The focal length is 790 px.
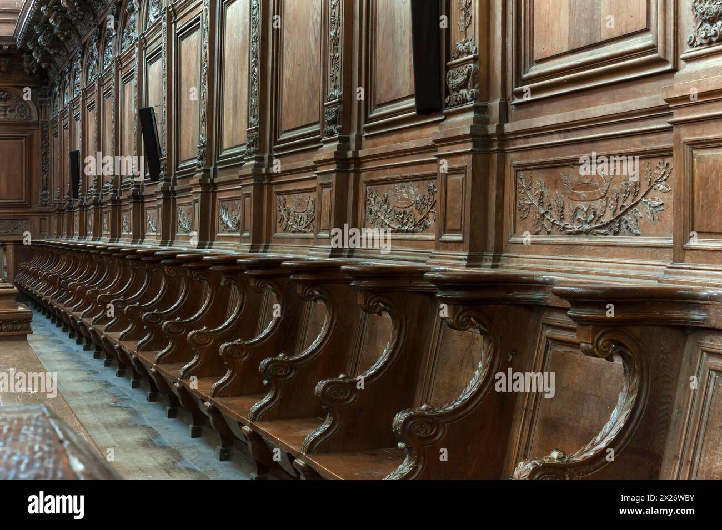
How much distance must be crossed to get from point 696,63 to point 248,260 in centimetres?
250

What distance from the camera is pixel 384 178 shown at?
430 cm

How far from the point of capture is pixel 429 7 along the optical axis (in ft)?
12.1

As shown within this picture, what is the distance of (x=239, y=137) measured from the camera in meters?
6.68

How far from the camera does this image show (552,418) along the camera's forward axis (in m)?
2.48

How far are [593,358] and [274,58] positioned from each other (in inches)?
166

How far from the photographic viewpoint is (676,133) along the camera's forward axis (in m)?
2.30

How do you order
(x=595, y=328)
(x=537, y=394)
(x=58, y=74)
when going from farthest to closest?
(x=58, y=74) > (x=537, y=394) > (x=595, y=328)

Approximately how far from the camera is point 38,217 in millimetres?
16422

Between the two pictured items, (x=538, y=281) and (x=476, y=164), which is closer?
(x=538, y=281)

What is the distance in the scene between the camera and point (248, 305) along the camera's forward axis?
4.91m

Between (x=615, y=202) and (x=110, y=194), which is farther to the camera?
(x=110, y=194)

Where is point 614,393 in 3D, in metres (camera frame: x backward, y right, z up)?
(-2.28, 0.73, -0.37)

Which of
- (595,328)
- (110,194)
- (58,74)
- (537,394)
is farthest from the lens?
(58,74)

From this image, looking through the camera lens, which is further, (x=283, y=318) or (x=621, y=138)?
(x=283, y=318)

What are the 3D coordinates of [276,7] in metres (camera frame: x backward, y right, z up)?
(-5.97, -0.64, 1.95)

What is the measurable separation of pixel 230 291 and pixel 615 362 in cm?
358

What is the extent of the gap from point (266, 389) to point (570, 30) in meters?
2.46

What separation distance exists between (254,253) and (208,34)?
107 inches

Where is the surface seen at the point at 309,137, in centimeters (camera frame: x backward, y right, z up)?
(-531, -35, 86)

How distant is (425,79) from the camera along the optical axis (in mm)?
3729

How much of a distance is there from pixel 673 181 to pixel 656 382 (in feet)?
2.19

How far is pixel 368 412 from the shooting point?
317 centimetres
